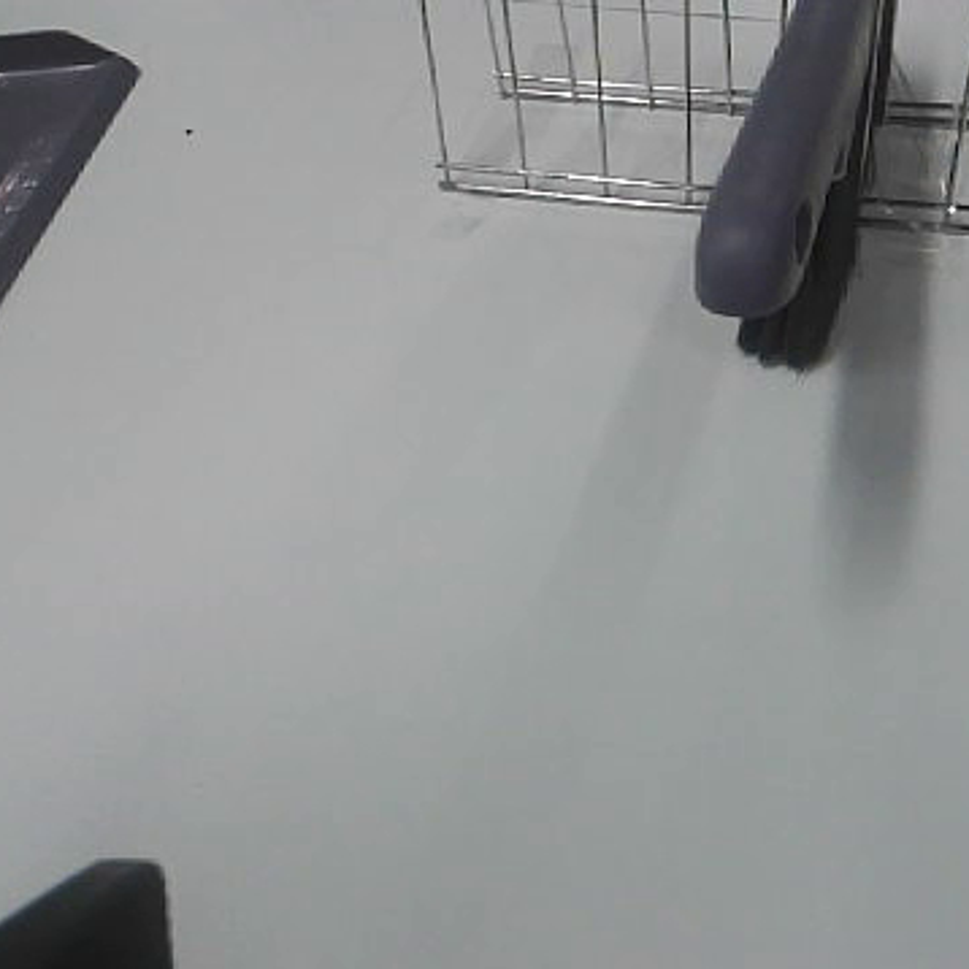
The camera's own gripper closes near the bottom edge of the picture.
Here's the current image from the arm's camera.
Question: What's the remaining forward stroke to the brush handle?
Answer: 28.6 cm or so.

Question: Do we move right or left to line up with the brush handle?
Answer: Right for the brush handle.

